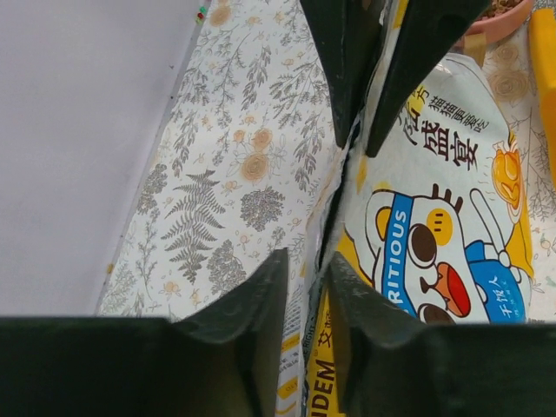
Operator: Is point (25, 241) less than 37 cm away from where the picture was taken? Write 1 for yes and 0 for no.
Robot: 0
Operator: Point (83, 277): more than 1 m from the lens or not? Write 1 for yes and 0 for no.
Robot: 0
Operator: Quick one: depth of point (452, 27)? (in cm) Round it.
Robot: ~10 cm
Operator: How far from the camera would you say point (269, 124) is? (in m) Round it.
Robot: ~0.51 m
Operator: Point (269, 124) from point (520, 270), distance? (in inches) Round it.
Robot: ~14 in
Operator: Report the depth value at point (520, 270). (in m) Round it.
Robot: ~0.25 m
